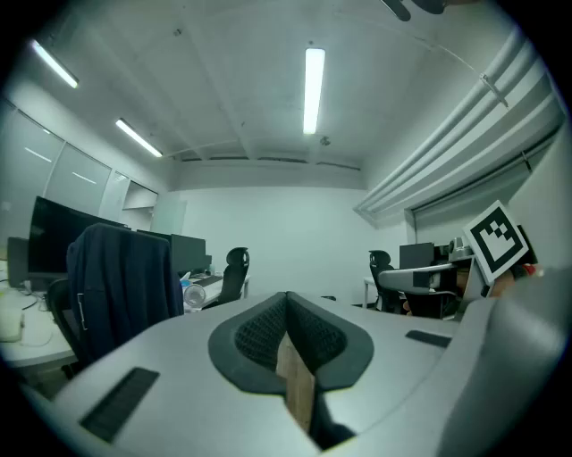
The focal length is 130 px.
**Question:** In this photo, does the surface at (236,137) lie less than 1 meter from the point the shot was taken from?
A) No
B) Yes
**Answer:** A

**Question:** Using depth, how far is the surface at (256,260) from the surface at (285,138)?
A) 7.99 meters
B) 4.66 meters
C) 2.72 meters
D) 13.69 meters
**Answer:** C

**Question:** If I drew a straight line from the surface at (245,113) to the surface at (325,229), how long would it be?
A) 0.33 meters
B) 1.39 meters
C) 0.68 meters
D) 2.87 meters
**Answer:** D

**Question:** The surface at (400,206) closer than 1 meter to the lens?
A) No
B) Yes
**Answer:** A

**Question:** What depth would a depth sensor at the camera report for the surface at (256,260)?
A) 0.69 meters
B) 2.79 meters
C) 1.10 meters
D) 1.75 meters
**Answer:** B

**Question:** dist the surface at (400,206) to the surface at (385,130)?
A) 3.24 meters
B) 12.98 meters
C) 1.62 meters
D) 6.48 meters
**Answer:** C

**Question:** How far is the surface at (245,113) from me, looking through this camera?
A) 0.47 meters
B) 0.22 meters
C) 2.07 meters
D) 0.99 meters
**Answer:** C

